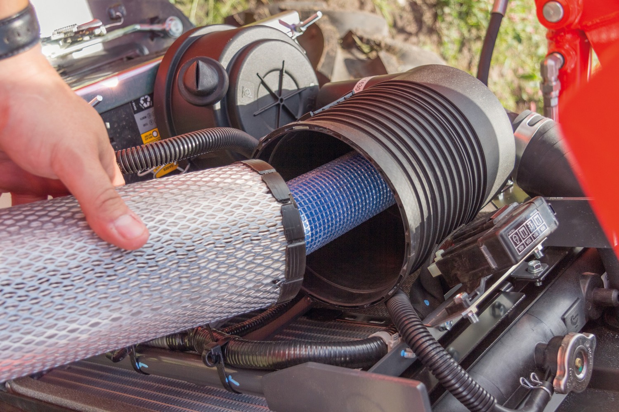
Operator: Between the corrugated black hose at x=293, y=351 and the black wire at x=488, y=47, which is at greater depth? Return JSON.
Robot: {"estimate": "black wire"}
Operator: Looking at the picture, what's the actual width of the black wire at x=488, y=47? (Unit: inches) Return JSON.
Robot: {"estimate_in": 0.5}
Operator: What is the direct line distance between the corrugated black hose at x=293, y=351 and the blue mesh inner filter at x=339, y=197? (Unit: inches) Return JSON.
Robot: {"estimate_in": 4.9}
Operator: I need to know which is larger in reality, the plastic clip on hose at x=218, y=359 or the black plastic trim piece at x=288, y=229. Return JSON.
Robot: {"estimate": "black plastic trim piece"}
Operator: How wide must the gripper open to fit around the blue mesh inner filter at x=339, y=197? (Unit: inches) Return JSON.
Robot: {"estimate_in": 2.1}
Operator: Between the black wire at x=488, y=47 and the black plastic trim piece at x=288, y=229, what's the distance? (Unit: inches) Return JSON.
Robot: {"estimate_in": 19.2}
